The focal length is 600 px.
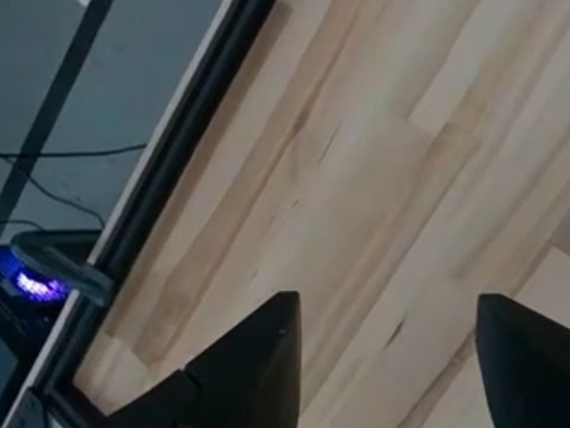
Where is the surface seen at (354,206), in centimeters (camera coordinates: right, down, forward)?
(4.7, -0.5, 40.1)

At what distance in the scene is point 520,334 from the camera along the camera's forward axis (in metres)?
0.084

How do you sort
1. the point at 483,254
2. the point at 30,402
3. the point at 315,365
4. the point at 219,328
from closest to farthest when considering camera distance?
the point at 483,254
the point at 315,365
the point at 219,328
the point at 30,402

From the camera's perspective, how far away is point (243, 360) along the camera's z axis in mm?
78

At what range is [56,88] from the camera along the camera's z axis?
1.686 metres

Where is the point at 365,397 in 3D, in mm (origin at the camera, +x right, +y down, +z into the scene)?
(54, 122, 394)

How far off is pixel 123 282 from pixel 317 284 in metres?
0.169

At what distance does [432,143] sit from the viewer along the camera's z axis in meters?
0.378

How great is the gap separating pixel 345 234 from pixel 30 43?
5.240 ft

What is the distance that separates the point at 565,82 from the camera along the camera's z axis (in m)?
0.342

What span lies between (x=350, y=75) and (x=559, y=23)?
134 mm

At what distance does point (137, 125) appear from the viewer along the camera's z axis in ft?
5.102

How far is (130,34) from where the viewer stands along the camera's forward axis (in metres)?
1.573

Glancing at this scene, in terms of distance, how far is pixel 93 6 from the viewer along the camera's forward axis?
1632 millimetres

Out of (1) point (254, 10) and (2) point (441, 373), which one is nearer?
(2) point (441, 373)

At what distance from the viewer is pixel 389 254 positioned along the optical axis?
38.9 cm

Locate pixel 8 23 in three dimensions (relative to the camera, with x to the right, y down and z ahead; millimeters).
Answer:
(-781, -541, 1771)

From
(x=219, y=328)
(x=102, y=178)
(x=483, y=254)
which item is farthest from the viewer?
(x=102, y=178)

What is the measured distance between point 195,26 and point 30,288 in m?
0.829

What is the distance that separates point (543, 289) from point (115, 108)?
4.636 feet

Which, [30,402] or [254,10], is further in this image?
[30,402]

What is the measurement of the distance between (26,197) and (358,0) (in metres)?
1.534

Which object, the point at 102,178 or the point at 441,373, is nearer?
the point at 441,373
